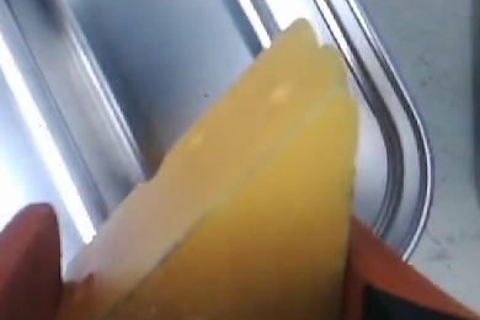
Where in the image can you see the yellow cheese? (232, 252)
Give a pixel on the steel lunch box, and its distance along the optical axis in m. (394, 145), 0.164 m
